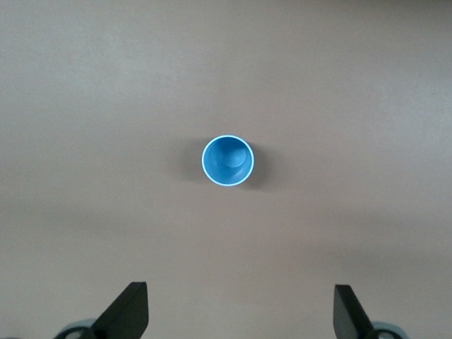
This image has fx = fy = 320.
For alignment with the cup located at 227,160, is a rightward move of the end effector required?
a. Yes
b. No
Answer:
b.
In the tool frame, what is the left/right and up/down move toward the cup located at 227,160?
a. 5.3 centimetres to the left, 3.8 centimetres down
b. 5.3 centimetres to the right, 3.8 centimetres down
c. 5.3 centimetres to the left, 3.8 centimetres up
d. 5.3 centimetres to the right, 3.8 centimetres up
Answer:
c.
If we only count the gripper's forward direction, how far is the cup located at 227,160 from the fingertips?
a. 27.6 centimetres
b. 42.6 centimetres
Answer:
b.
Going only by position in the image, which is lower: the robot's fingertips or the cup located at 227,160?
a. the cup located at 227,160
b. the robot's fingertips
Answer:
b.
